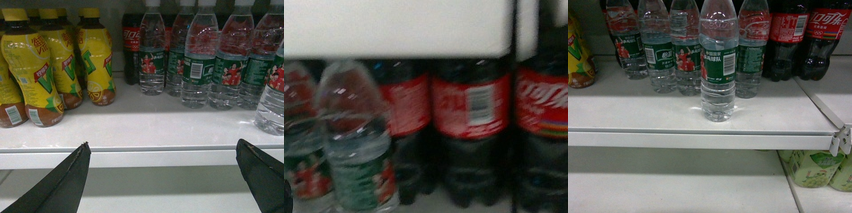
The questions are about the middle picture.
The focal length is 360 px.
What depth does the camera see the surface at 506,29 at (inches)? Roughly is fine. I'd estimate 5 inches.
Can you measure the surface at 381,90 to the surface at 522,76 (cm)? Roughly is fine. That's roughly 13 centimeters.
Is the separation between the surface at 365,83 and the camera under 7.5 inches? No
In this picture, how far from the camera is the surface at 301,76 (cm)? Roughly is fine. I'd estimate 31 centimeters.
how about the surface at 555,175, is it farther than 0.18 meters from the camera Yes
